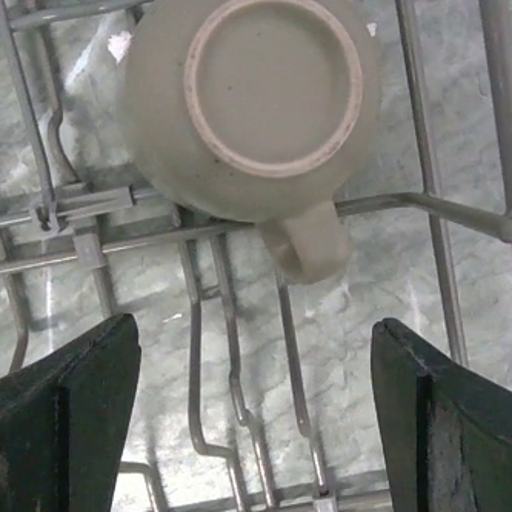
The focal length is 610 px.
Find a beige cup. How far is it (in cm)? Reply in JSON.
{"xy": [254, 80], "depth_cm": 12.9}
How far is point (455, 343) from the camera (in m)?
0.20
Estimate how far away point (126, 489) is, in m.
0.21
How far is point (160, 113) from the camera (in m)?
0.13
